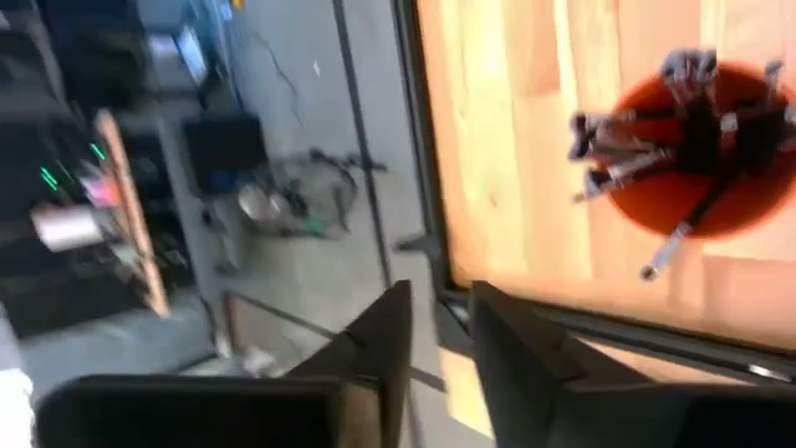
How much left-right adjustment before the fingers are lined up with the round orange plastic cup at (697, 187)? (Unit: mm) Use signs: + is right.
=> 140
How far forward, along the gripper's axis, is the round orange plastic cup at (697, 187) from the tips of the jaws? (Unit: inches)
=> 4
